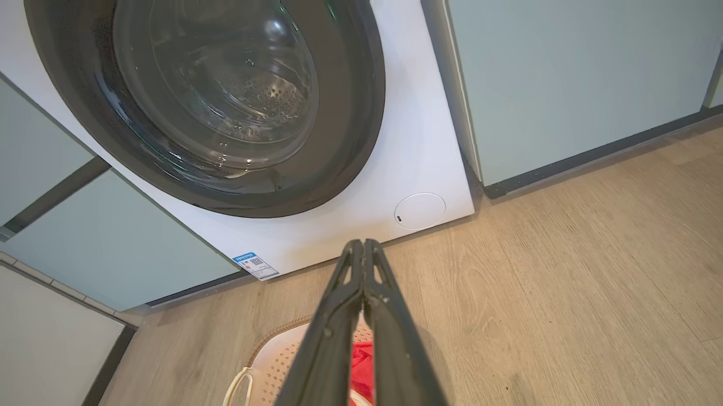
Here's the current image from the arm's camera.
**What's the as-the-crow-flies distance from the spot at 652,129 to the basket @ 270,360 (centimeters)?**
79.9 cm

**How far is the spot at 356,198 away from the spot at 502,89 (centimeters)?**
31.4 cm

**Range to the basket @ 270,360 (centimeters)?**
46.2 cm

**The spot at 502,89 or the spot at 356,198, which one's closer?**
the spot at 502,89

**distance from camera to the spot at 422,44 (centimeters)?**
38.2 cm

**From this vantage point, how far off is the spot at 548,72 (centimeters)?**
42.0 cm

